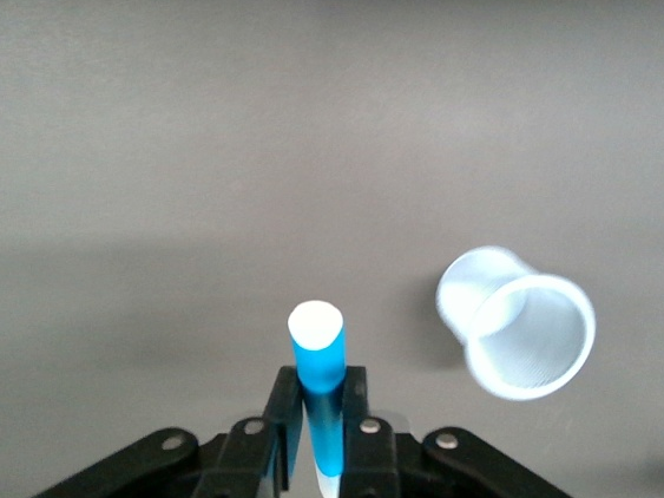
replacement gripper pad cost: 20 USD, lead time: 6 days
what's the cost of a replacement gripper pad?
20 USD

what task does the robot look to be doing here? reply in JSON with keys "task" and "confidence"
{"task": "putting the held pen-like object into the mesh cup", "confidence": "medium"}

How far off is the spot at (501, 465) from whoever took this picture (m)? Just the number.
0.102

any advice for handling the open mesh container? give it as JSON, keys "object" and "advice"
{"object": "mesh container", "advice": "grip it gently by the rim or side, since it could tip or roll if knocked"}

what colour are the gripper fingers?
black

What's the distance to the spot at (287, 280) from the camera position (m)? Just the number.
0.389

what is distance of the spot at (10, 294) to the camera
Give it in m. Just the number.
0.379

